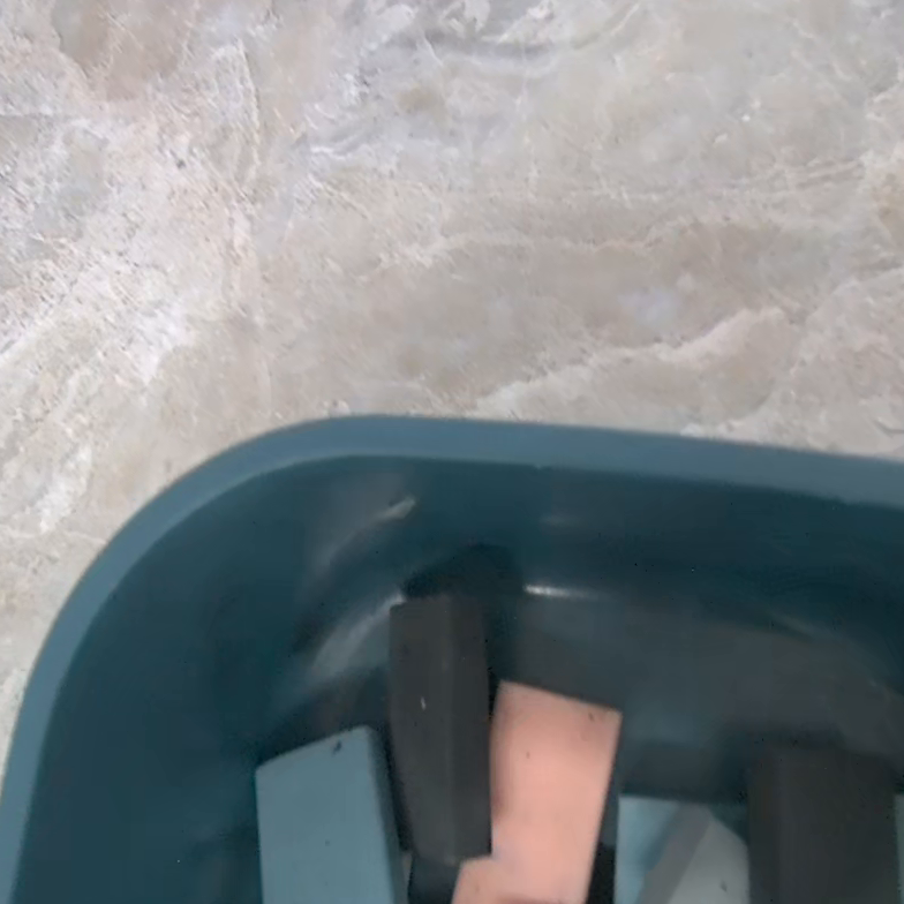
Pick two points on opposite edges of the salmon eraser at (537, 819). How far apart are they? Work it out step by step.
Real span ≈ 2.1 cm
Edges: (492, 809), (601, 833)
Span in the image = sqrt((601 - 492)^2 + (833 - 809)^2) = 112 px
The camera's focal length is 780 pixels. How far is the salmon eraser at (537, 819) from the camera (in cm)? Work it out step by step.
Distance = focal length * real span / span in the image = 780 * 2.1 / 112 = 14.6 cm
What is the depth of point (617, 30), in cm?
18.2
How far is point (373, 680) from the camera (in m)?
0.16
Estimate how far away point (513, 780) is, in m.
0.15
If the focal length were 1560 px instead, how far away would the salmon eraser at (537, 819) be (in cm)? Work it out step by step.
Distance = focal length * real span / span in the image = 1560 * 2.1 / 112 = 29.2 cm
